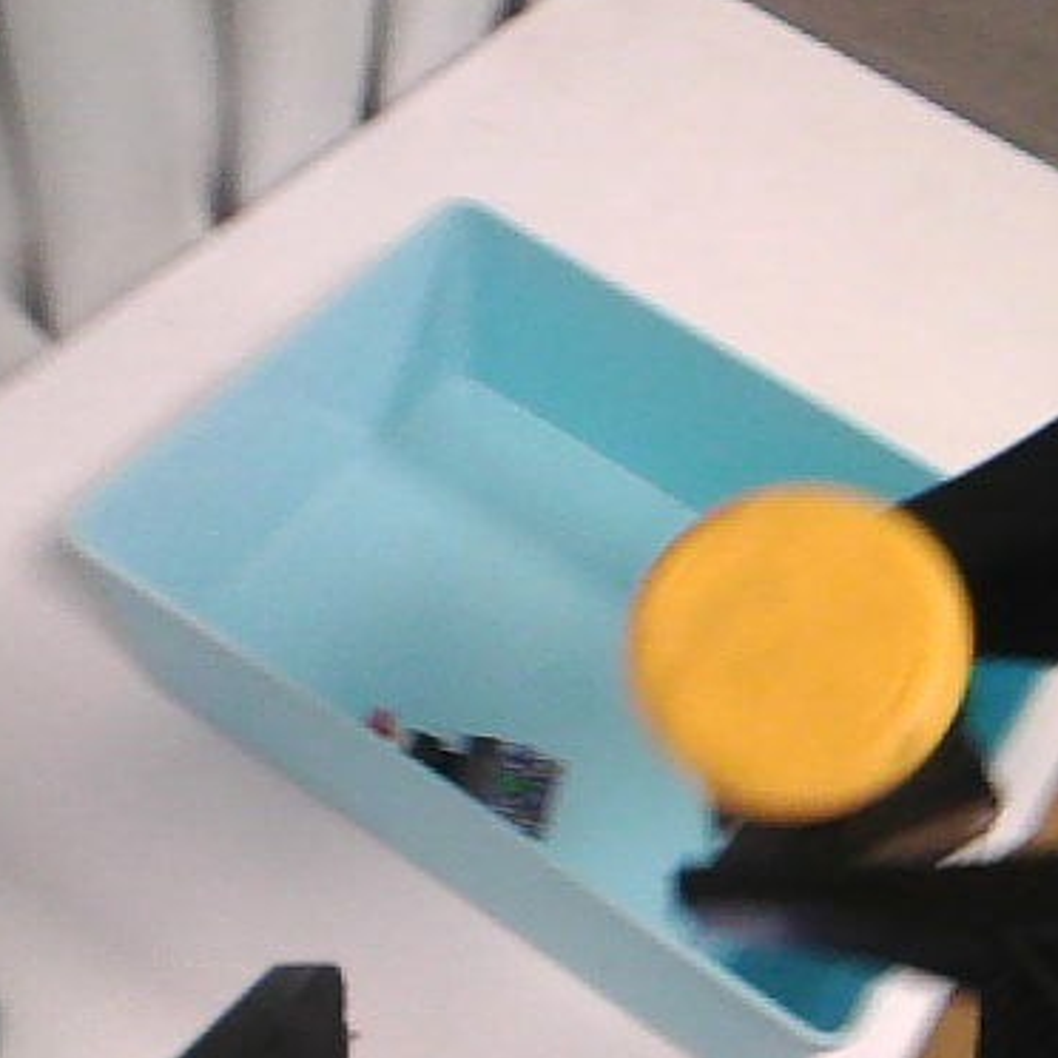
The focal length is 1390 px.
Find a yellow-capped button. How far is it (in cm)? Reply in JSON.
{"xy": [800, 649], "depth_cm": 15.2}
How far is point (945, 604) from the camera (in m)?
0.153
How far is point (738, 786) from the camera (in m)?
0.149
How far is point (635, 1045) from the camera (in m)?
0.514
